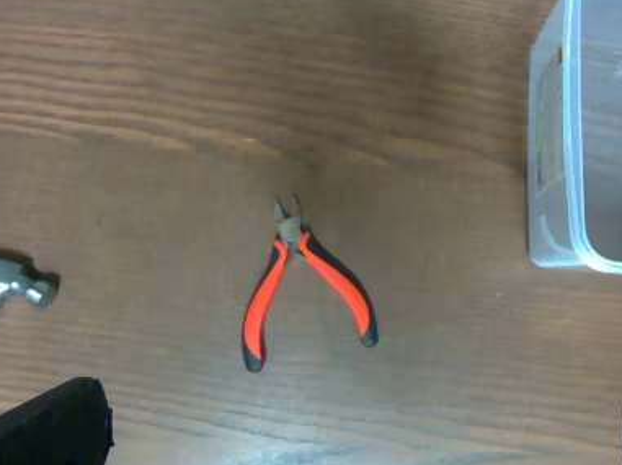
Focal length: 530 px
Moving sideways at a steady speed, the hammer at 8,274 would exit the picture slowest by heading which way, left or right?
right

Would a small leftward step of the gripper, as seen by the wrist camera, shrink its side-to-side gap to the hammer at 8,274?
yes

